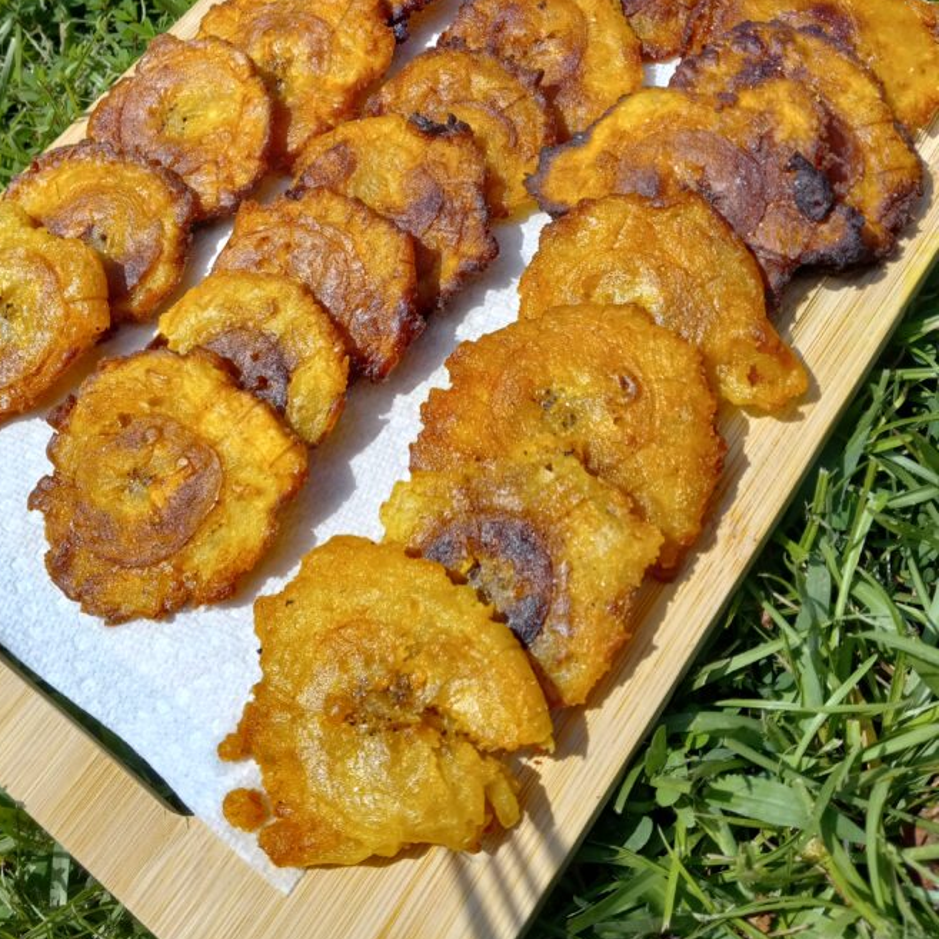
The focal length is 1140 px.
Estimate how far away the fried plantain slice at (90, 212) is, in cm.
30.2
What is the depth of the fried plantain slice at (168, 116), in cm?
31.6
